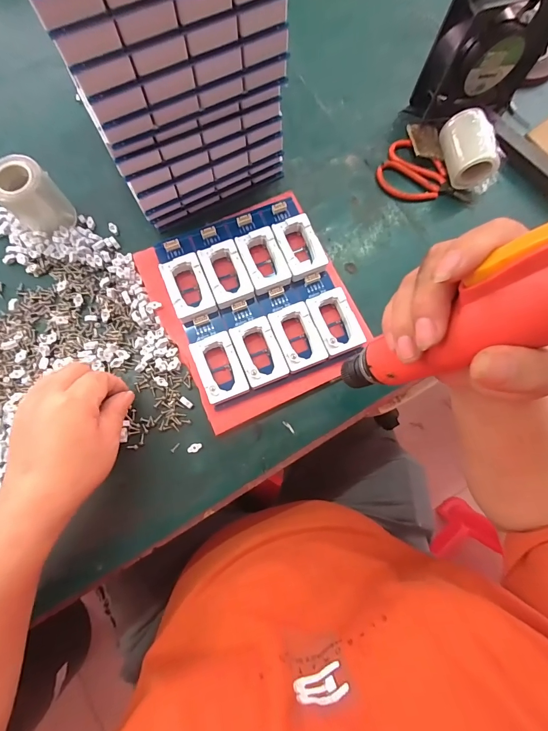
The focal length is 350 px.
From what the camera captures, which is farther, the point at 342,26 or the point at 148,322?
the point at 342,26

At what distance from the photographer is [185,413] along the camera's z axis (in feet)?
1.134

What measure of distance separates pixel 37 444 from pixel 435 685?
0.294m

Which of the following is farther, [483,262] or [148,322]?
[148,322]

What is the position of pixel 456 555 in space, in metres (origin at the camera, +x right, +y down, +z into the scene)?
(0.395, 0.411, 0.751)

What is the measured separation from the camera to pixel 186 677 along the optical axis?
242mm

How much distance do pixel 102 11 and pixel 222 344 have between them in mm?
239

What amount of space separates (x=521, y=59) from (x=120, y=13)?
1.428 feet

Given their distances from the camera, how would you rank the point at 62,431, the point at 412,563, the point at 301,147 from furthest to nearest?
1. the point at 301,147
2. the point at 412,563
3. the point at 62,431

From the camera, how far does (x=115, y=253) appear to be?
0.375 m

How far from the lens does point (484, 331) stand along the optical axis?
0.167m

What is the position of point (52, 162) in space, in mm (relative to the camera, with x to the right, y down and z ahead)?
(-263, -240, 411)

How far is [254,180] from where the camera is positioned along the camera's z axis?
1.318 ft

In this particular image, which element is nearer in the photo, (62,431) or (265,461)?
(62,431)

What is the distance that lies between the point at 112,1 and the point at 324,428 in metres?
0.350

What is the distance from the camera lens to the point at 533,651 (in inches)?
8.01

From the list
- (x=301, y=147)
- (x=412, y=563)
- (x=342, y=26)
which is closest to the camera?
(x=412, y=563)

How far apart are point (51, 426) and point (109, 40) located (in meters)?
0.262

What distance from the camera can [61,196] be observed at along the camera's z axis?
1.191 feet

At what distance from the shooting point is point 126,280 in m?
0.367

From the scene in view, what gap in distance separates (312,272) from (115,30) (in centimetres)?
23.2

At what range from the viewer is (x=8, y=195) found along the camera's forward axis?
0.325 m

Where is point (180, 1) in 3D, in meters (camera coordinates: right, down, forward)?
(-0.061, -0.239, 0.228)
